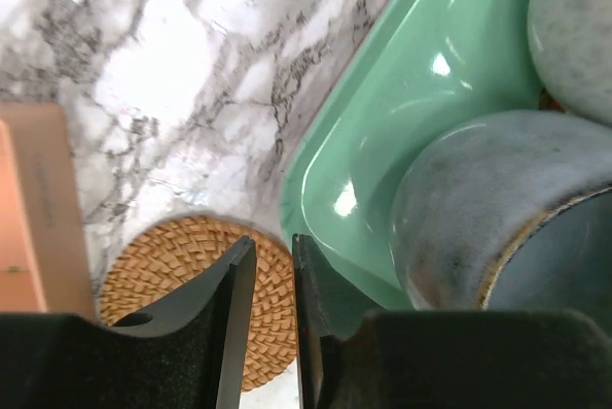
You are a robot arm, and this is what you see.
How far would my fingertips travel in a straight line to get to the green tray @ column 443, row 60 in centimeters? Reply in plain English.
Distance from the claw tips to the green tray @ column 443, row 60 is estimated at 10.9 cm.
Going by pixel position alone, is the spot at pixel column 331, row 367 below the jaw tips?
Yes.
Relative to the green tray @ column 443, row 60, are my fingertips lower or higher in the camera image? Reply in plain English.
In the camera image, the fingertips appear lower than the green tray @ column 443, row 60.
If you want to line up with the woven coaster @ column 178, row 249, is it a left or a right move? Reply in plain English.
Relative to my fingers, the woven coaster @ column 178, row 249 is on my left.
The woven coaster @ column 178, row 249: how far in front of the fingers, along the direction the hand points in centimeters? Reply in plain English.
The fingertips would draw level with the woven coaster @ column 178, row 249 after a forward move of 2.3 cm.
